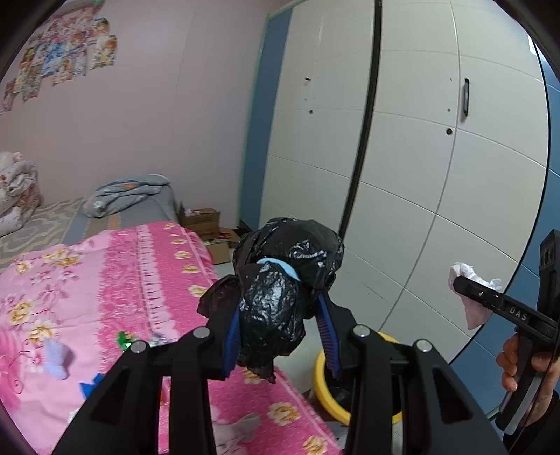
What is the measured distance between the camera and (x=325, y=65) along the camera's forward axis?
840 millimetres

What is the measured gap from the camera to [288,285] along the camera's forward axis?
0.099 metres

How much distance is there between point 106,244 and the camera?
0.570 meters

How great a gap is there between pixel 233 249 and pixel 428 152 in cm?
158.4

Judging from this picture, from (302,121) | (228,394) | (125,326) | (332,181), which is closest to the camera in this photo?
(228,394)

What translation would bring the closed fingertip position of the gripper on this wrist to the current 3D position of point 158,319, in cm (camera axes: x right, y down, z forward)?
(-25.6, 13.5, 24.5)

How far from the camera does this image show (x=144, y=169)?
4.338 ft

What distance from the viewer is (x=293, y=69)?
1031mm

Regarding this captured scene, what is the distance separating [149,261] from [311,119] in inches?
39.62

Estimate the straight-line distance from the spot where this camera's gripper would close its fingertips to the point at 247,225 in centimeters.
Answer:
173.5

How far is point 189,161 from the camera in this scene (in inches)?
58.76

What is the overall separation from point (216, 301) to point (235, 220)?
1.877m

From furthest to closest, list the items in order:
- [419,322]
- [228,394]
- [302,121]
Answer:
[302,121]
[419,322]
[228,394]

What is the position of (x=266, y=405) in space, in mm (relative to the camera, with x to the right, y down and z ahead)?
(-21, 270, 270)

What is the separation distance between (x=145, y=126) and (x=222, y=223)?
1.089 m

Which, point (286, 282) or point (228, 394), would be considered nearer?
point (286, 282)

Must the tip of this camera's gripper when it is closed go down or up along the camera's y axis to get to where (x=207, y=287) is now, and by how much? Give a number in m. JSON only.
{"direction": "down", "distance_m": 0.091}

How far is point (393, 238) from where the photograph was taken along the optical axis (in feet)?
2.483

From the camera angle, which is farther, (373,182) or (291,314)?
(373,182)

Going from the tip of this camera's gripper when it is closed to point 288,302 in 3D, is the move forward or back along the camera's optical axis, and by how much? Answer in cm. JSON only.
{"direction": "back", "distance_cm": 3.5}

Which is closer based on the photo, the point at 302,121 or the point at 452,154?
the point at 452,154

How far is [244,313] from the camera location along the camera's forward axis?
0.092m

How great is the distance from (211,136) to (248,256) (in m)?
1.679

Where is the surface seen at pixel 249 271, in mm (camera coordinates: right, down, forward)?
(-15, 16, 102)

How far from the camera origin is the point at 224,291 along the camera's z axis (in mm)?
118

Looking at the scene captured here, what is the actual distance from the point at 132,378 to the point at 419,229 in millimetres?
826

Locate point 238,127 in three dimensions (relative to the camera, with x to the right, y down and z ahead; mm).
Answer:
(-338, -906, 1577)
